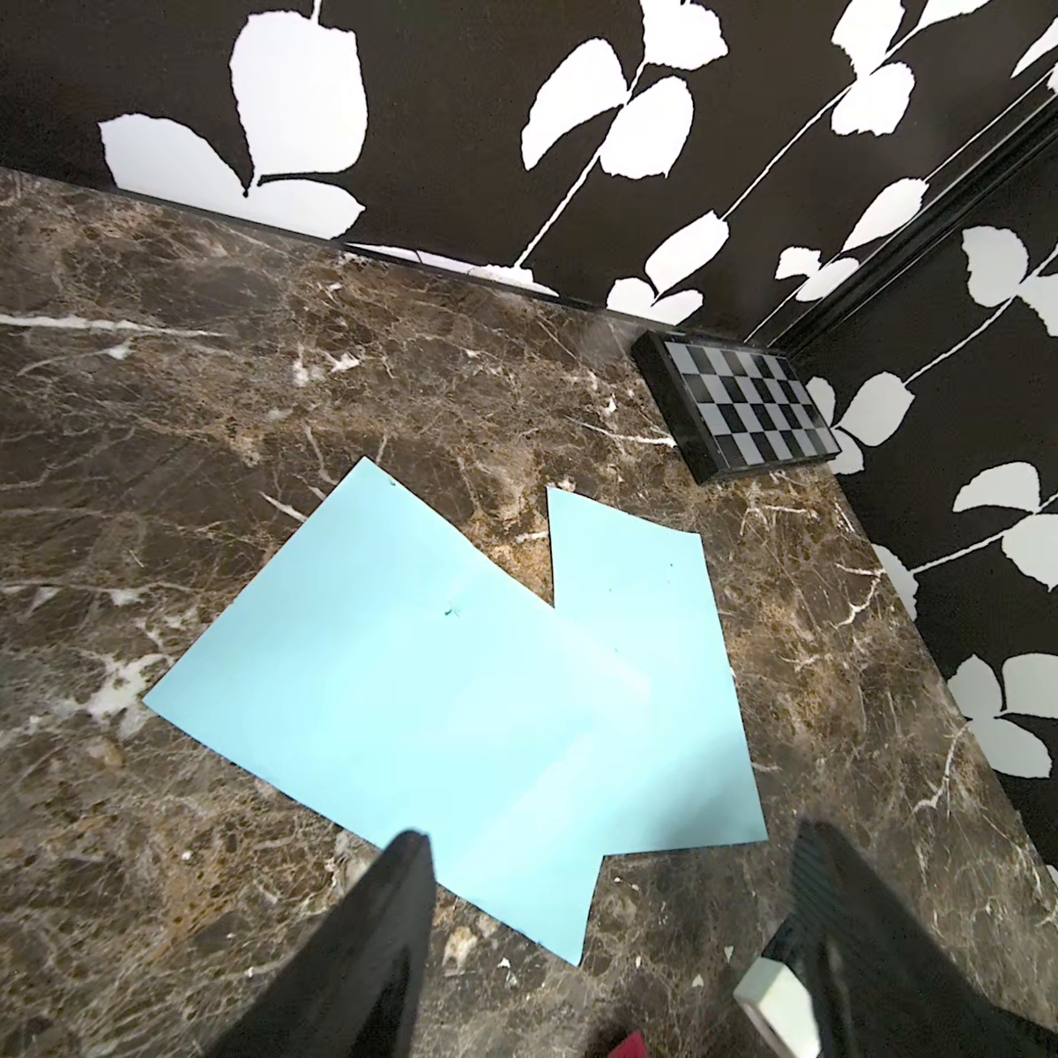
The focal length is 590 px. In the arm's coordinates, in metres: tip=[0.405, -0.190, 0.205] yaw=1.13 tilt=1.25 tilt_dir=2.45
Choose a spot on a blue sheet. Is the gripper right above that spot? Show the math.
Blue sheet: at (630, 575)
Spot straight below the gripper: (290, 956)
Offset right in the picture ≈ 0.158 m
Offset up in the picture ≈ 0.215 m
Picture right, in the arm's axes = (cos(yaw), sin(yaw)) = (cos(1.13), sin(1.13)) = (0.427, 0.904)
Picture up, in the arm's axes = (-sin(yaw), cos(yaw)) = (-0.904, 0.427)
Move = offset right * picture right + offset up * picture up = 0.158 * (0.427, 0.904) + 0.215 * (-0.904, 0.427) = (-0.127, 0.235) m
Target = tip + move = (0.405, -0.190) + (-0.127, 0.235) = (0.278, 0.045) m
Length of the move = sqrt((-0.127)^2 + 0.235^2) = 0.267 m
Lined up (within 0.02 m)? 0.267 >= 0.02, so no
